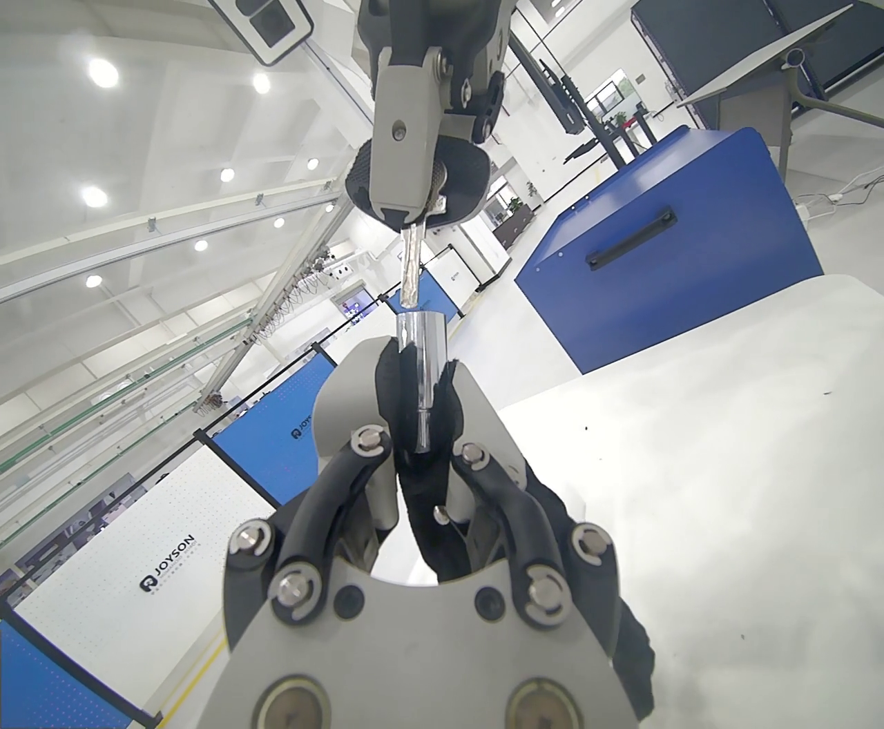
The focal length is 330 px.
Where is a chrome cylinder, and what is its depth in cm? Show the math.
Position in the image: (422, 330)
Edges: (421, 310), (421, 452)
Apparent size = 452 - 310 = 142 px
Actual size ≈ 4.9 cm
Distance from the camera = focal length × actual size / apparent size = 330 × 4.9 / 142 = 11.4 cm
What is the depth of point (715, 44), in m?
2.32
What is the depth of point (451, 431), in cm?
10.8
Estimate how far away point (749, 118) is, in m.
1.76
